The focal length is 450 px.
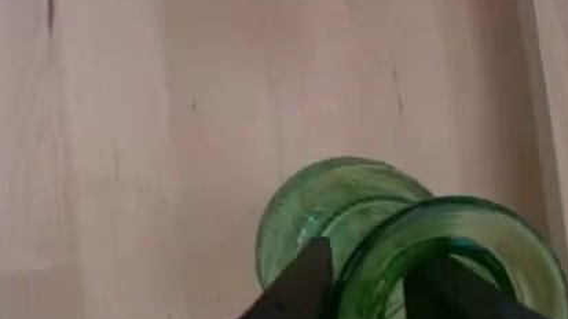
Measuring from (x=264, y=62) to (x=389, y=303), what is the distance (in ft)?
0.54

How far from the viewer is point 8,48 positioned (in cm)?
22.3

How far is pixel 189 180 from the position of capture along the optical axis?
21.7 cm

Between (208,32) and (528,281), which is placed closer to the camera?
(528,281)

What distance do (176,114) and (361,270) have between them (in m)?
0.16

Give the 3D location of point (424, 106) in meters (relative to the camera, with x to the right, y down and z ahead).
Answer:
(0.072, -0.027, 0.226)

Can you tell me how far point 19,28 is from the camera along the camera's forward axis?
0.736 ft

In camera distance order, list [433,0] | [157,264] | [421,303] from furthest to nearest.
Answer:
[433,0] → [157,264] → [421,303]

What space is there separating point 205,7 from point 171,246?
11.8 cm

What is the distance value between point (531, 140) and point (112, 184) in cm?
21.2

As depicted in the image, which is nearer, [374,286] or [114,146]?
[374,286]

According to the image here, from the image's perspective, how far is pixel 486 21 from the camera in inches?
9.23

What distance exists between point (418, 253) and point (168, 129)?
15.8 centimetres

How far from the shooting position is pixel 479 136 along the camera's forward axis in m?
0.23

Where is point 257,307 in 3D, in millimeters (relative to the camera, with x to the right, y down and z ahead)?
(-4, 23, 69)

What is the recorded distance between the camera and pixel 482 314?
0.212 ft

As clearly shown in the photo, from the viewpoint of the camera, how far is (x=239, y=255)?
0.21 metres

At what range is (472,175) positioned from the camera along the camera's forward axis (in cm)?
22.2

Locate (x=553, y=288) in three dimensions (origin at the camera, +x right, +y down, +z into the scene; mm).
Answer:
(61, 29, 94)

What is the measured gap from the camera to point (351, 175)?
145 mm

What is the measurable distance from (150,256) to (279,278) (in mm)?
147

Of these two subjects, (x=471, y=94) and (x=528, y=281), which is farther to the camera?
(x=471, y=94)

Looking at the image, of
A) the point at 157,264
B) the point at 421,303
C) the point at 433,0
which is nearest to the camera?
the point at 421,303
